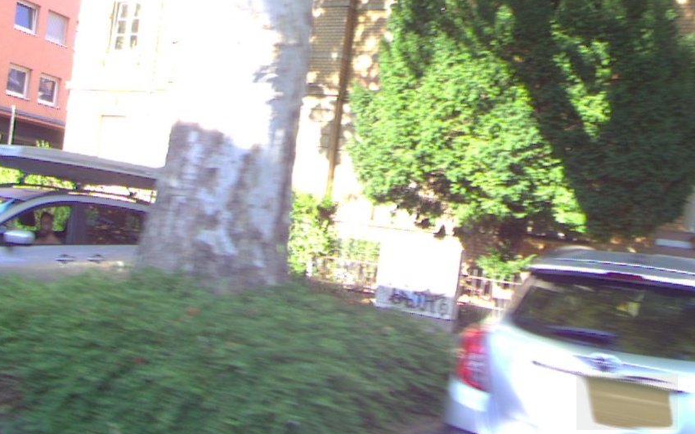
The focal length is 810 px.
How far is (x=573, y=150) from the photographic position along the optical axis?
12506 mm

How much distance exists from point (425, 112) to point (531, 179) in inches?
78.6

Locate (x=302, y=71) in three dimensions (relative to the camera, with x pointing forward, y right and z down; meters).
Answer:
(6.55, -0.37, -1.13)

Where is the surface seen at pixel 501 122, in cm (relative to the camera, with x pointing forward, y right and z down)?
(1260, 236, -140)

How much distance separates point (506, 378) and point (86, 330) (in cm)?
251

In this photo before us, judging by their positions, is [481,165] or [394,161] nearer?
[481,165]

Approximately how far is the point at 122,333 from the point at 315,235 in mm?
10434

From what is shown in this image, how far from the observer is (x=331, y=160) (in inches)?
755

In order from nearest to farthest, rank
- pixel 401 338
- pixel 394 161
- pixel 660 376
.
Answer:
pixel 660 376 → pixel 401 338 → pixel 394 161

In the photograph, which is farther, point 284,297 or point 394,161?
point 394,161

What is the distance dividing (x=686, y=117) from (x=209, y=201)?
8056mm

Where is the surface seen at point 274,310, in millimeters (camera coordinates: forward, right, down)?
(5115, -472, 579)

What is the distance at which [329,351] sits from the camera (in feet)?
17.4

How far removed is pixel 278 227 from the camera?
634 cm

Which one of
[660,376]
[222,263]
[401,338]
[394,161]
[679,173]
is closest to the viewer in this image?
[660,376]

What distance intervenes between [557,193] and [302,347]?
9.20 metres

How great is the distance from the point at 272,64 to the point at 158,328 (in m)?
2.55

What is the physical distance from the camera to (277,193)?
6.34 m

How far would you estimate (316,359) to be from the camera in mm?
4770

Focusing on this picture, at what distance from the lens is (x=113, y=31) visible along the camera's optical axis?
2336cm

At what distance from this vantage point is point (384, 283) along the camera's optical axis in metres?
14.1

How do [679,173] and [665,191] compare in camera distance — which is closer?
[679,173]

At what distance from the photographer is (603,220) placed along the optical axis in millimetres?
12570
